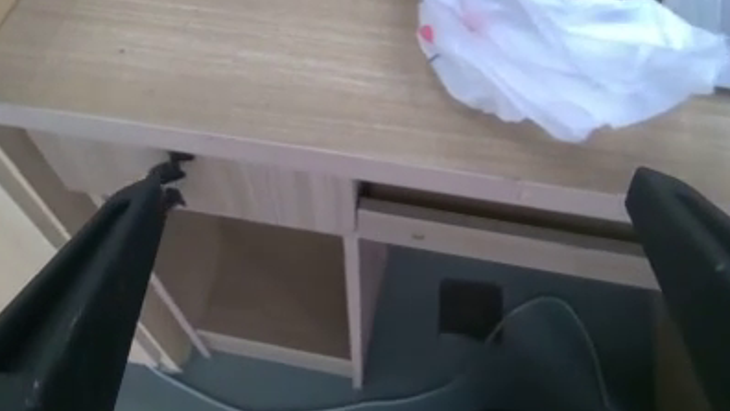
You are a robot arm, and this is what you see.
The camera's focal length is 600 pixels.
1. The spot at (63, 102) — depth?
0.454 m or so.
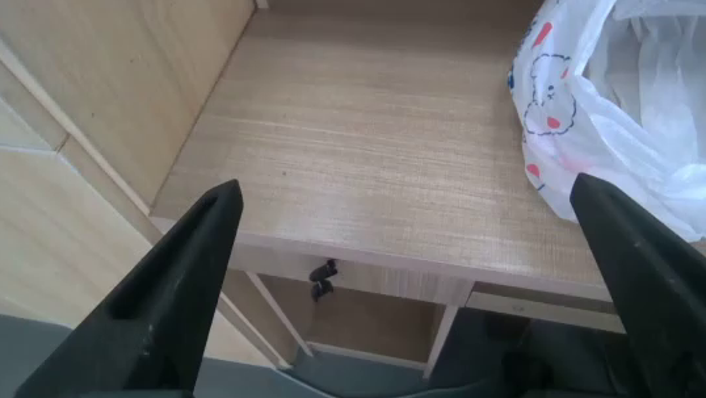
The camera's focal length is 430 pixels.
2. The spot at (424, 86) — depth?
0.491 m or so.
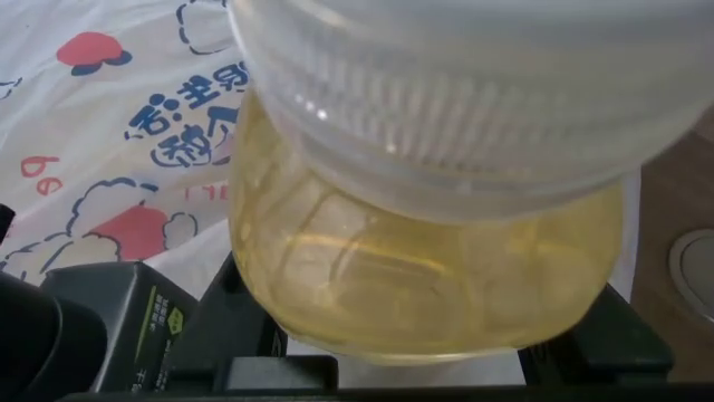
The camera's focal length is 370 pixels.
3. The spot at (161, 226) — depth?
0.231 m or so.
